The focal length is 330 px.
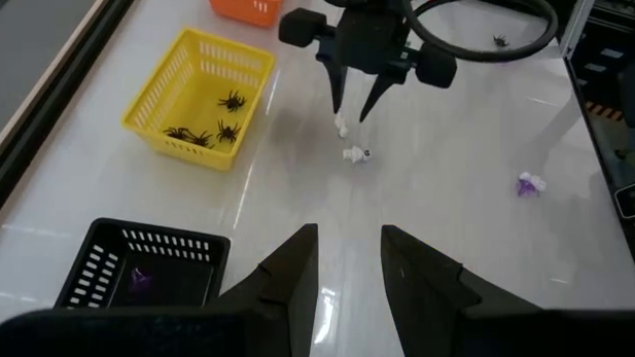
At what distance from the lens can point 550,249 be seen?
1.337 feet

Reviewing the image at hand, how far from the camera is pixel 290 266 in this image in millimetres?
74

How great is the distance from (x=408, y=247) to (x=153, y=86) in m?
0.347

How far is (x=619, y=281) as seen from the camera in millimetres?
406

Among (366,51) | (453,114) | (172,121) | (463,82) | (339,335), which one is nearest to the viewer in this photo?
(366,51)

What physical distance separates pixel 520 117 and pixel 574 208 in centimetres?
15.3

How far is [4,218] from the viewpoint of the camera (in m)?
0.309

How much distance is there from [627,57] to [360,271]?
0.809 meters

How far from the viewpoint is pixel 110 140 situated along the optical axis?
14.35 inches

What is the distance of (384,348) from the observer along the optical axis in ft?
1.044

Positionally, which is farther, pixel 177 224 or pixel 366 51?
pixel 177 224

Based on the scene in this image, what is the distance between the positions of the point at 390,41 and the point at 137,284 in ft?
1.012

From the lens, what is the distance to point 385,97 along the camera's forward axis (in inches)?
18.60

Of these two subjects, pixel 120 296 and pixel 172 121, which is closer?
pixel 120 296

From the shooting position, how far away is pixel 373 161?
41.8cm

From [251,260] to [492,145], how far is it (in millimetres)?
367

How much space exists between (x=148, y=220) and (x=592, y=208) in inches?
22.14

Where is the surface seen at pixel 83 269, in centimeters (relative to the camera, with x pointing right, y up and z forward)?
(-18.2, -7.1, 25.8)

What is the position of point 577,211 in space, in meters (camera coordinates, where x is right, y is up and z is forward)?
(0.354, -0.045, 0.445)

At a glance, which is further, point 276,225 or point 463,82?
point 463,82

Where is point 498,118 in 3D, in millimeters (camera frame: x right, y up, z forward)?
(273, 90, 498)

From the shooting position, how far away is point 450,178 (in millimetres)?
428

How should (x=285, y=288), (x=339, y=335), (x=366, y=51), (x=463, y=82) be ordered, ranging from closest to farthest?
1. (x=285, y=288)
2. (x=366, y=51)
3. (x=339, y=335)
4. (x=463, y=82)
